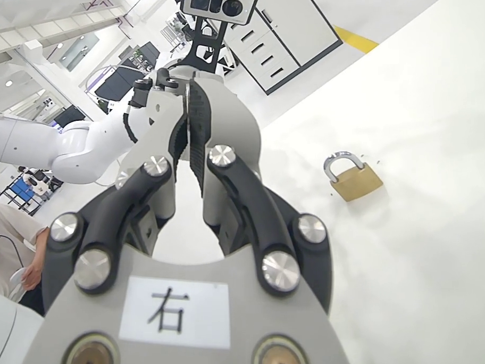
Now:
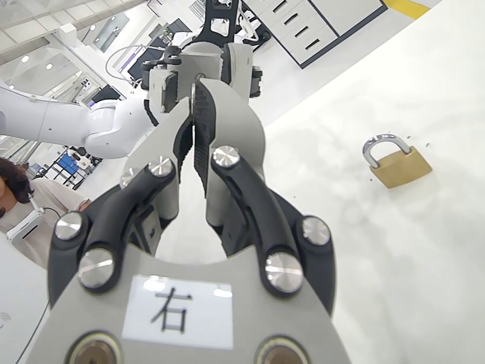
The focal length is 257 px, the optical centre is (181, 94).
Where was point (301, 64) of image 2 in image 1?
[266, 91]
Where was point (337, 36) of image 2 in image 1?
[299, 66]
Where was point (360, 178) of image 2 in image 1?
[325, 194]
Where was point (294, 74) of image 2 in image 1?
[260, 100]
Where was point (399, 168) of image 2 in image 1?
[355, 183]
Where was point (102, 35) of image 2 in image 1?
[70, 54]
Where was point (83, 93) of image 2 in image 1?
[45, 113]
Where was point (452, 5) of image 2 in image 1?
[396, 42]
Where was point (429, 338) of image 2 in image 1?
[390, 336]
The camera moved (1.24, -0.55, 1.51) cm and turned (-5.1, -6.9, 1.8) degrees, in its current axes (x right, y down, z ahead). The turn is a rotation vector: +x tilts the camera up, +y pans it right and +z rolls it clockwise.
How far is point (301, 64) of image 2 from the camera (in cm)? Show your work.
In image 1: (266, 91)
Lens distortion: small
Corrected for the turn = (266, 91) rotated by (5.1, 6.9, -1.8) degrees = (302, 64)
Disparity in x = 302 - 301 = 1 px, too small to triangulate
Depth ≈ 193.8 cm
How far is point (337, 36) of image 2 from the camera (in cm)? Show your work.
In image 1: (299, 66)
Lens distortion: small
Corrected for the turn = (299, 66) rotated by (5.1, 6.9, -1.8) degrees = (340, 35)
Disparity in x = 340 - 337 = 3 px, too small to triangulate
Depth ≈ 179.1 cm
